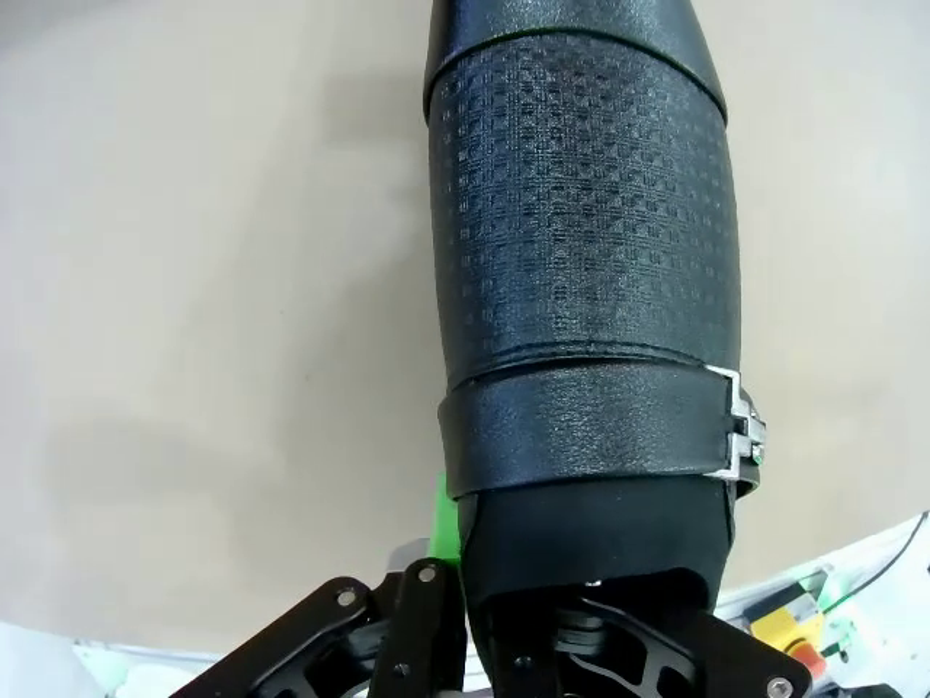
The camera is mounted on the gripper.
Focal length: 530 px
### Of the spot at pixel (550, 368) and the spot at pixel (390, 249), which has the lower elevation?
The spot at pixel (390, 249)

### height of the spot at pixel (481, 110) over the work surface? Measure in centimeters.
5.6 cm

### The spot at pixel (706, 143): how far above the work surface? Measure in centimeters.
6.0 cm

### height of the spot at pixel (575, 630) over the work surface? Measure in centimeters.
10.2 cm

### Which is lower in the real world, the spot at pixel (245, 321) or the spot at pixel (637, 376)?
The spot at pixel (245, 321)

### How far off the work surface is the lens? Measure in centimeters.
16.6 cm

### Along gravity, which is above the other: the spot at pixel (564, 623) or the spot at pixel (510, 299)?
The spot at pixel (564, 623)

